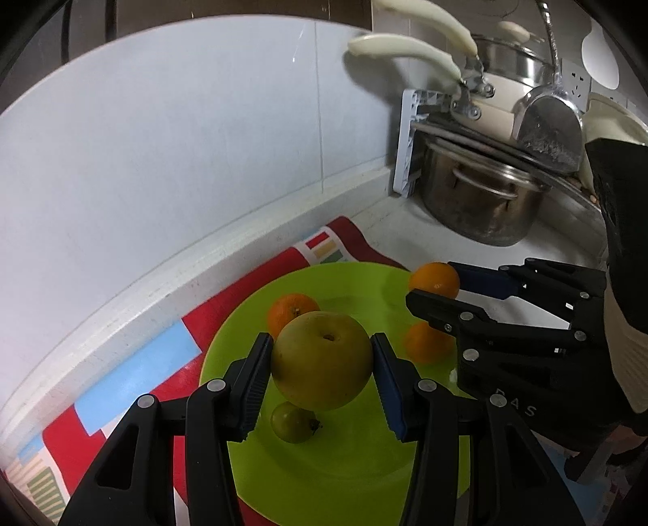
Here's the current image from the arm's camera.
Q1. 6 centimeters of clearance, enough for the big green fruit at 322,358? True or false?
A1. True.

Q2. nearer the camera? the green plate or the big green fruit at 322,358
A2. The big green fruit.

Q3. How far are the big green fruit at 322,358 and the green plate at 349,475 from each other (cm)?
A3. I get 9.9 centimeters.

